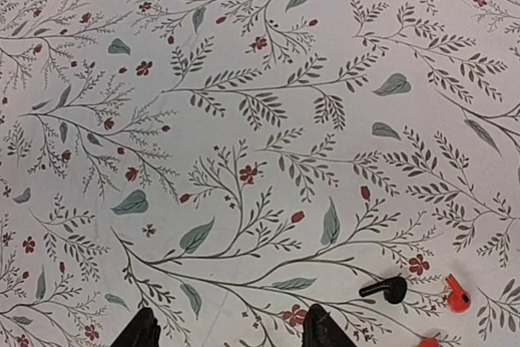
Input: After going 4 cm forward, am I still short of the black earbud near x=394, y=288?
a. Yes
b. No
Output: a
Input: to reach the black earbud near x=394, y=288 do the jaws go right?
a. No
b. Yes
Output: b
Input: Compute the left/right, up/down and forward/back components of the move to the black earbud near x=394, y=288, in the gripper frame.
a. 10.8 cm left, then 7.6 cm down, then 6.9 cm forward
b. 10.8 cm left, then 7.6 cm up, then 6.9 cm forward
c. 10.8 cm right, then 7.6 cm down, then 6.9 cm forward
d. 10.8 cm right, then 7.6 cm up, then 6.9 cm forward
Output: c
